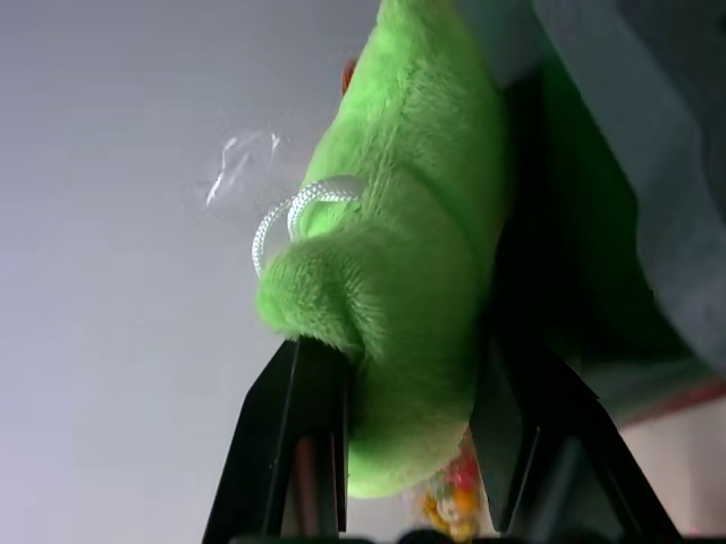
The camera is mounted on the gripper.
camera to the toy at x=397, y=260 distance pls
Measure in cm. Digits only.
7.2
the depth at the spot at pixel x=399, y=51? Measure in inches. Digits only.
3.6
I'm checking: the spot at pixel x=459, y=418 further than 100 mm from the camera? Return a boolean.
false
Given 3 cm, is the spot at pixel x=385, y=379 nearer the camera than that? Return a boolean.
false
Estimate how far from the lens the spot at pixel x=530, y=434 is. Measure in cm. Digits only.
6.3
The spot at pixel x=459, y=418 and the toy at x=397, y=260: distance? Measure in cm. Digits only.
3.2
